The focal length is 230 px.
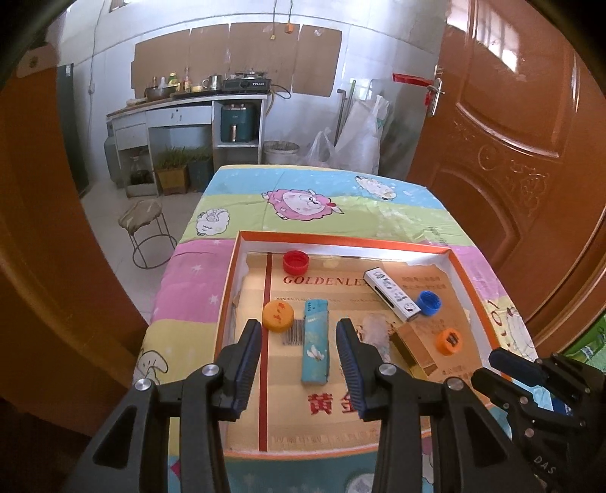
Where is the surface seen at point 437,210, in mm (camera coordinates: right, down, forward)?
(317, -128, 465)

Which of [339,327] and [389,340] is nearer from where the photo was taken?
[339,327]

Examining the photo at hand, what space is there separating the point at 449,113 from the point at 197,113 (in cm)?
140.8

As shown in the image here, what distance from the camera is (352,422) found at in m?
0.160

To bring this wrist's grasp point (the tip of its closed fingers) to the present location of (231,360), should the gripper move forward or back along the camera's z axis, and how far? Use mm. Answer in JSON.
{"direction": "back", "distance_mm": 46}

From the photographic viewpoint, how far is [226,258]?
275mm

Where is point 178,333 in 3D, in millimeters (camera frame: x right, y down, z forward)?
(-119, 65, 195)

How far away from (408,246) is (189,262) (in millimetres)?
285

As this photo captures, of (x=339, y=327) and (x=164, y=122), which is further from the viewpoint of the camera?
(x=164, y=122)

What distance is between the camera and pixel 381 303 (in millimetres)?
247

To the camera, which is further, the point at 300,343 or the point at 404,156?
the point at 404,156

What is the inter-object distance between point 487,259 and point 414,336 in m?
0.608

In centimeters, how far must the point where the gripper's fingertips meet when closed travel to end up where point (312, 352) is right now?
7.2

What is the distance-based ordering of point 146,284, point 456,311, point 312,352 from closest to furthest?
point 312,352 < point 456,311 < point 146,284

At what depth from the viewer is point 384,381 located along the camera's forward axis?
0.071m

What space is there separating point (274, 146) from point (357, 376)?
189.6cm

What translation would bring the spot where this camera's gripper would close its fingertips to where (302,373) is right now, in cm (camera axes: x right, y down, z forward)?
(0.1, 5.6, 5.1)

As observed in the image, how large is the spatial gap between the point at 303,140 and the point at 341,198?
1.656 meters

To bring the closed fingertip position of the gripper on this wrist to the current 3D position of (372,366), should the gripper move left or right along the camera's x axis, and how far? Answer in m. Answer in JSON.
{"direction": "right", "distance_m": 0.028}

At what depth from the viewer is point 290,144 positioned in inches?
68.06

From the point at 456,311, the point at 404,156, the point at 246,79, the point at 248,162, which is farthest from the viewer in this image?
the point at 248,162

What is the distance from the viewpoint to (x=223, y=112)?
128.2 centimetres

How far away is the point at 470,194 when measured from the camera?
61.5 centimetres

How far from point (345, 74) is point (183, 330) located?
212.5 cm

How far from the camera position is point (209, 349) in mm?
191

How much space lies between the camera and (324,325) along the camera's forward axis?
207 millimetres

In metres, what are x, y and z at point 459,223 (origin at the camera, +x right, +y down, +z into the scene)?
(0.570, -0.150, 0.689)
